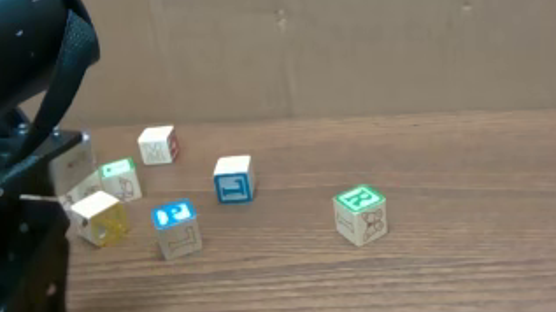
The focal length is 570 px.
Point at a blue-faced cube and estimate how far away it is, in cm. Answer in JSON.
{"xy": [235, 183], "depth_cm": 49.0}
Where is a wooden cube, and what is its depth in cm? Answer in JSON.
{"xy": [99, 214], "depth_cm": 45.5}
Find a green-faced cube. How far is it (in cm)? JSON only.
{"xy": [360, 204], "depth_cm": 41.7}
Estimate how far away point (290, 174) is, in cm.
53.4
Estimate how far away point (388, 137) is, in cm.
58.3
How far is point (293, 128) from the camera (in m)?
0.631
